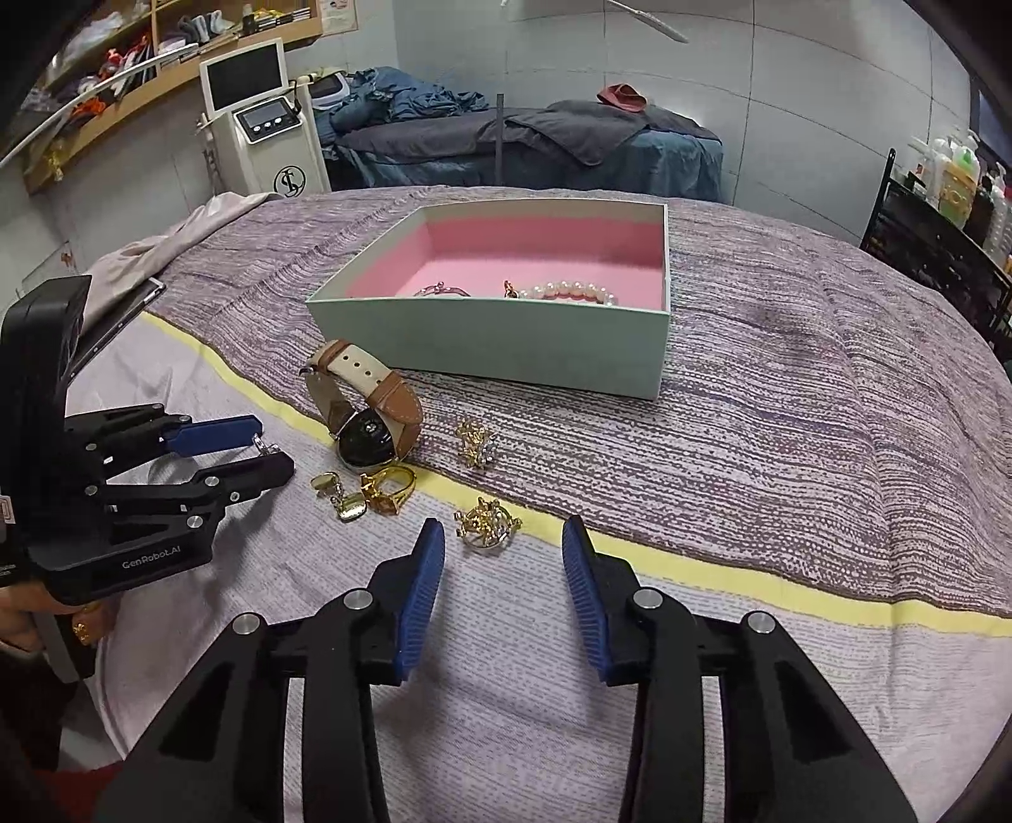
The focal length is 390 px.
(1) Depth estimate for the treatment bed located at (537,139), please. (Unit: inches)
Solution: Roughly 27.1 inches from the viewpoint.
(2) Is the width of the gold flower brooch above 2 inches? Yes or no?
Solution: no
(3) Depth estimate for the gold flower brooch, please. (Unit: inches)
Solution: Roughly 5.5 inches.
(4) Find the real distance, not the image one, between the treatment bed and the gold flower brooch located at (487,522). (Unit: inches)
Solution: My estimate is 34.3 inches.
